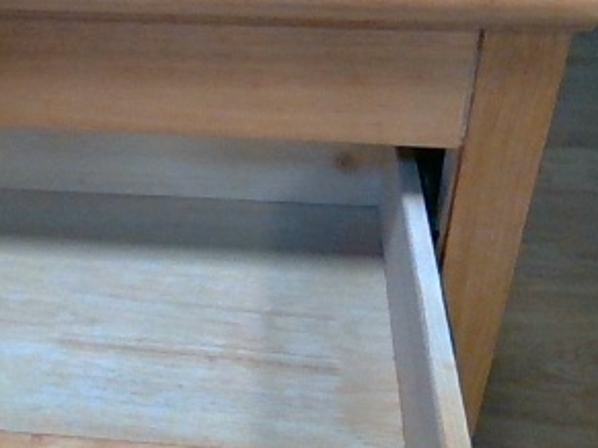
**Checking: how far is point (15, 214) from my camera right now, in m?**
0.505

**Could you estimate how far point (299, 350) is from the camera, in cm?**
43.0

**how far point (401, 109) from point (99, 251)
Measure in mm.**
211

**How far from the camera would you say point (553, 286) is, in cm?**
94.0

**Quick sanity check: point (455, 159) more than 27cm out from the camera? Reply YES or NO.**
YES

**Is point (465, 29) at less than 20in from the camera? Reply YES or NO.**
YES

